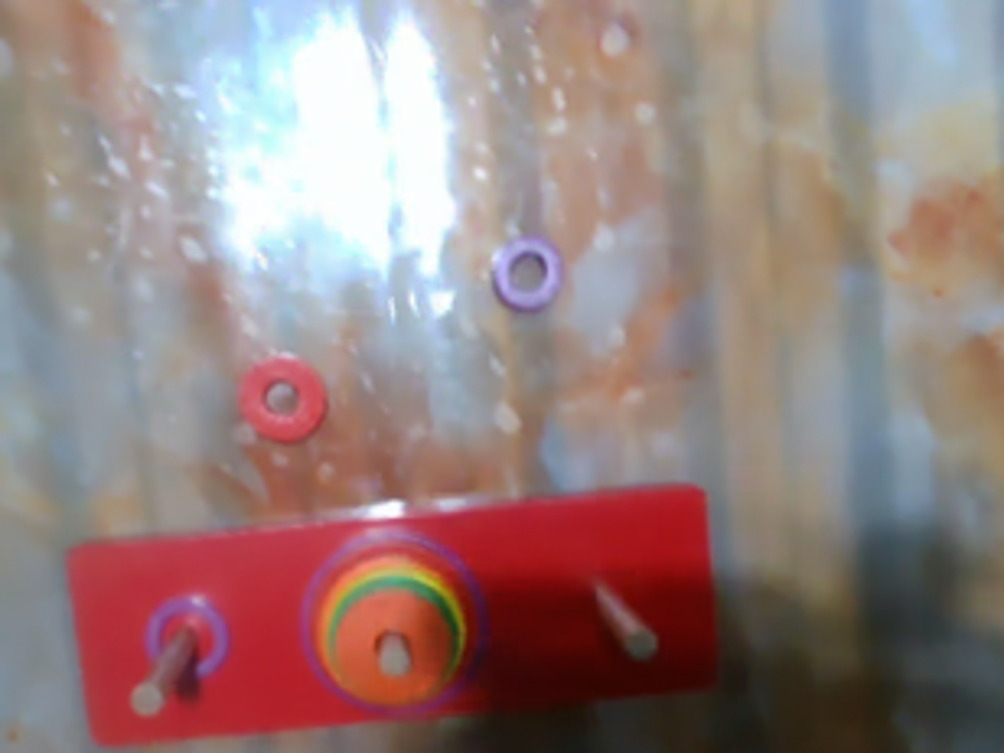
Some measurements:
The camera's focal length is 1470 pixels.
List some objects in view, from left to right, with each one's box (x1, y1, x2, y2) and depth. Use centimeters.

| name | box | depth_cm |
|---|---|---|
| red peg board | [68, 486, 717, 746] | 41.3 |
| red ring | [238, 355, 329, 443] | 41.1 |
| orange ring | [329, 587, 460, 707] | 36.8 |

